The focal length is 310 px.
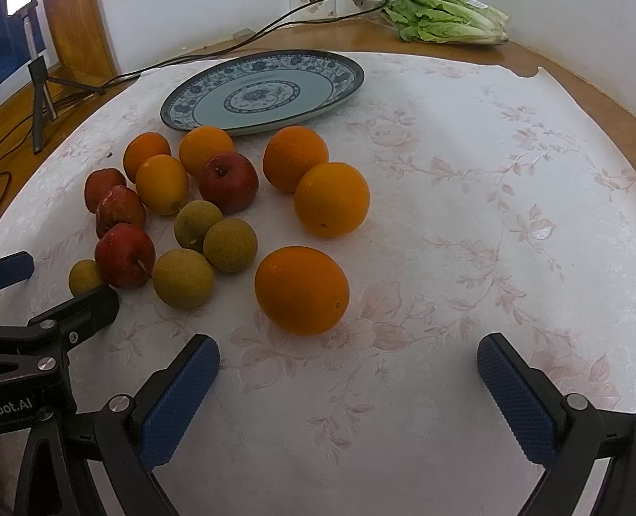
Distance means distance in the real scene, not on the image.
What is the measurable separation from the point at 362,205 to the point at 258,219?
56 millimetres

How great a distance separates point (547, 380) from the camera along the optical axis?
6.5cm

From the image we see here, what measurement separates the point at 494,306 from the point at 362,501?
0.096m

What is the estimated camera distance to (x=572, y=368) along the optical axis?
0.312 ft

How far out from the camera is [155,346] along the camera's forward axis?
120mm

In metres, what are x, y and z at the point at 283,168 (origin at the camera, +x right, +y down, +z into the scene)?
(-0.018, -0.044, 0.148)

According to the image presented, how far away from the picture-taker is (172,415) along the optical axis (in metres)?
0.074

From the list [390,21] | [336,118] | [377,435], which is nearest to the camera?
[377,435]

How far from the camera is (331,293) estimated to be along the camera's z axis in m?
0.103

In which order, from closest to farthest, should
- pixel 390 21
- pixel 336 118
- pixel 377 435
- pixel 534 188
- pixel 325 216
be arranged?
pixel 377 435 < pixel 325 216 < pixel 534 188 < pixel 336 118 < pixel 390 21

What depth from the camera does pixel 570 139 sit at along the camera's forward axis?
18.3cm

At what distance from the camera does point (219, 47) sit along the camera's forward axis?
1.355 ft

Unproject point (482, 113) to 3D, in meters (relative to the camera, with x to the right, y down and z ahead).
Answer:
(0.135, -0.121, 0.213)

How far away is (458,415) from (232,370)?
8.7 cm

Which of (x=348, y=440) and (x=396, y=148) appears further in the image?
(x=396, y=148)

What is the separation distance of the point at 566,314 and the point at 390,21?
1.557 ft

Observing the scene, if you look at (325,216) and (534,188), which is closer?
(325,216)

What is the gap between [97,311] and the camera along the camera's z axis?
113mm

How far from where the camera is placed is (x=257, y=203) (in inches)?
6.51

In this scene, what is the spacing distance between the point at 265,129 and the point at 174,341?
0.137 meters

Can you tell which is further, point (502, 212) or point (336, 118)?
point (336, 118)

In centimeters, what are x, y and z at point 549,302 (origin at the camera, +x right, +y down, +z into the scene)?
(10.7, 2.2, 11.5)

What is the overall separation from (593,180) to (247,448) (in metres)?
0.264
